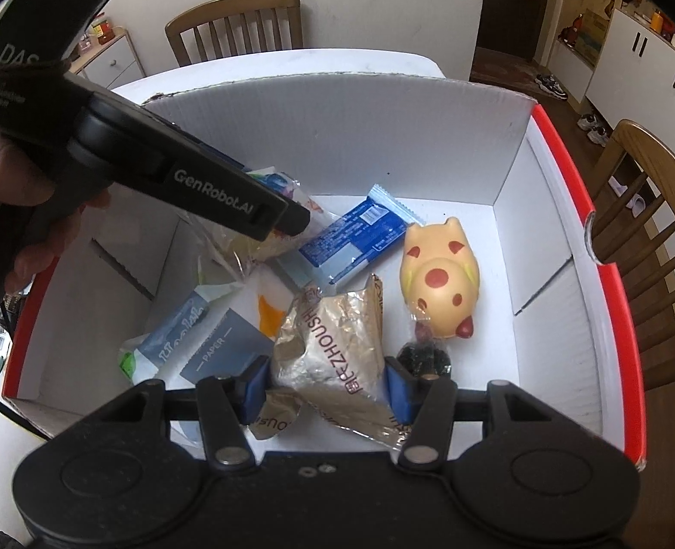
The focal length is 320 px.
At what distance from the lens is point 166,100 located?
0.17 m

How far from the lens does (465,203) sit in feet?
0.82

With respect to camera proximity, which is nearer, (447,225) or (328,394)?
(328,394)

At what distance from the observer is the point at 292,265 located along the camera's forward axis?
211mm

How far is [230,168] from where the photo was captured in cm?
10.3

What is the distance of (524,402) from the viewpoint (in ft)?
0.23

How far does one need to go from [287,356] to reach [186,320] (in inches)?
2.64

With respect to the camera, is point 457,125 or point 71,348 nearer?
point 71,348

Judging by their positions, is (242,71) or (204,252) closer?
(204,252)

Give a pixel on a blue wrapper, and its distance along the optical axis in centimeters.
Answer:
(356, 237), 21.9 centimeters

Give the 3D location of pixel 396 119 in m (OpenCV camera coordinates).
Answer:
(0.039, -0.102, 0.191)

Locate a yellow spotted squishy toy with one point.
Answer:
(440, 280)

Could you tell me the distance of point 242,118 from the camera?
0.19m

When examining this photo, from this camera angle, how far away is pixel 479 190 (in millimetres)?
233

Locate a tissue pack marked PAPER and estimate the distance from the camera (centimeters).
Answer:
[206, 342], 15.5 centimeters

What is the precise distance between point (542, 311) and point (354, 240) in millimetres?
132

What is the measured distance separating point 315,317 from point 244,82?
6.06 inches

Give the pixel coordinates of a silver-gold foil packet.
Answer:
(335, 342)

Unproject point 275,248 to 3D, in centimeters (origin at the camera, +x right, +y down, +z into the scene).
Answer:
(-3.8, -1.6, 19.6)

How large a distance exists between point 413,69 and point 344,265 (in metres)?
0.35

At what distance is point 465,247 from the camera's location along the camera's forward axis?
17.5 centimetres
